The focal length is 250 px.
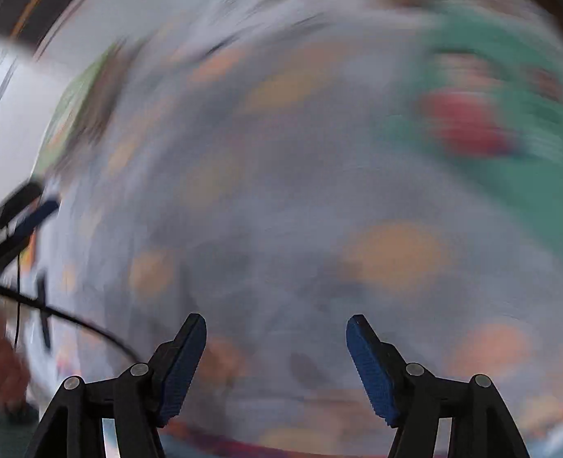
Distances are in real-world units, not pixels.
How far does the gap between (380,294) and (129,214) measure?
21.6 centimetres

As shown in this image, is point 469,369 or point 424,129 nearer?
point 469,369

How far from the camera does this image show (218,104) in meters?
0.187

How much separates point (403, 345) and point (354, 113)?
142 millimetres

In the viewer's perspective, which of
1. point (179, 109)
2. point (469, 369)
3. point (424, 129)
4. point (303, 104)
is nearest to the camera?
point (469, 369)

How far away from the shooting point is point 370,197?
13.6 centimetres

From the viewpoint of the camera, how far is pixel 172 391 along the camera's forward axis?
6.4 centimetres

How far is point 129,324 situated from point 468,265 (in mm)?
261

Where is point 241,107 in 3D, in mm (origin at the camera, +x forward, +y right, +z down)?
(178, -30, -94)

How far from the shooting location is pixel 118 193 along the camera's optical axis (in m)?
0.216

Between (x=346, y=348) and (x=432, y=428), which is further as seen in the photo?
(x=346, y=348)

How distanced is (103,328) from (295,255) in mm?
221

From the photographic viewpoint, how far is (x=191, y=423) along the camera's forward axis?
15.0 centimetres

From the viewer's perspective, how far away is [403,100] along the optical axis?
0.137 meters

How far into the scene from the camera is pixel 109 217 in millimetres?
217

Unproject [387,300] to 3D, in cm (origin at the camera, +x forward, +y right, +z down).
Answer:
(12.4, 5.8, 3.7)

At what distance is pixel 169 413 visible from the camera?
5.7 cm
